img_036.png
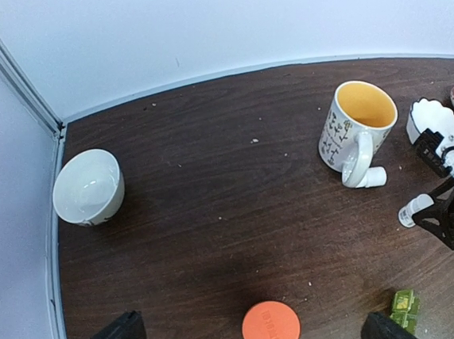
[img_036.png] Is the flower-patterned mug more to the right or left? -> right
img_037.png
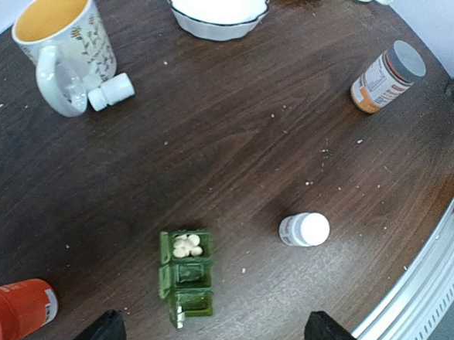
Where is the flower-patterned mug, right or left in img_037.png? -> left
